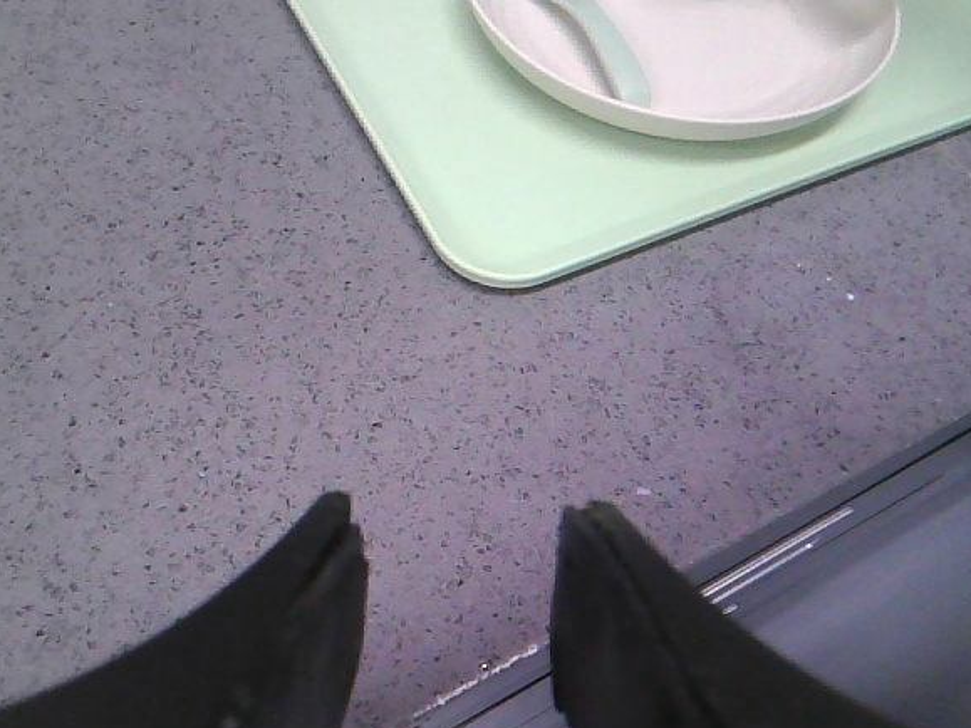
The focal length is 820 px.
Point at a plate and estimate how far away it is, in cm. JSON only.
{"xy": [730, 67], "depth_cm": 42.8}
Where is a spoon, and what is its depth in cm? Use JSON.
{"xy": [594, 42], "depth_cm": 41.1}
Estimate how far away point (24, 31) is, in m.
0.41
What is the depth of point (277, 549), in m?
0.10
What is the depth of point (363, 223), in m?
0.36
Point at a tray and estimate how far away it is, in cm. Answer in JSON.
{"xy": [510, 187], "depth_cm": 37.4}
